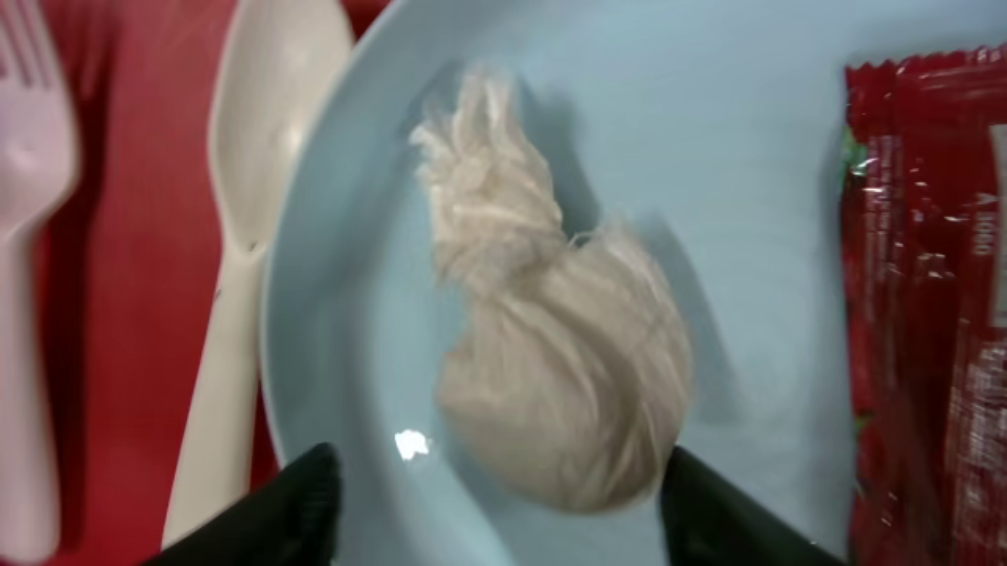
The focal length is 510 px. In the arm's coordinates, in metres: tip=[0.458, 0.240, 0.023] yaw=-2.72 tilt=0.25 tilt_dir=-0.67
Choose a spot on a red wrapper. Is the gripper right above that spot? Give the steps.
Red wrapper: pixel (924, 187)
Where the gripper would land: (497, 468)
Error right in the image ≈ 0.073 m
Error up in the image ≈ 0.053 m
Image right, in the arm's axes = (cos(yaw), sin(yaw)) = (cos(-2.72), sin(-2.72)) = (-0.912, -0.409)
Image up, in the arm's axes = (-sin(yaw), cos(yaw)) = (0.409, -0.912)
Move = error right · image right + error up · image up = 0.073 · (-0.912, -0.409) + 0.053 · (0.409, -0.912) = (-0.045, -0.078) m
Target = tip + move = (0.458, 0.240) + (-0.045, -0.078) = (0.413, 0.162) m
Length of the move = √((-0.045)² + (-0.078)²) = 0.090 m
Lined up (within 0.02 m)? 0.090 ≥ 0.02, so no
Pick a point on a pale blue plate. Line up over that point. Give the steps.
Pale blue plate: pixel (683, 96)
Where the gripper would land: (497, 468)
Error right in the image ≈ 0.032 m
Error up in the image ≈ 0.069 m
Image right, in the arm's axes = (cos(yaw), sin(yaw)) = (cos(-2.72), sin(-2.72)) = (-0.912, -0.409)
Image up, in the arm's axes = (-sin(yaw), cos(yaw)) = (0.409, -0.912)
Move = error right · image right + error up · image up = 0.032 · (-0.912, -0.409) + 0.069 · (0.409, -0.912) = (-0.001, -0.076) m
Target = tip + move = (0.458, 0.240) + (-0.001, -0.076) = (0.457, 0.164) m
Length of the move = √((-0.001)² + (-0.076)²) = 0.076 m
Lined up before the move (within 0.02 m)? 0.076 ≥ 0.02, so no
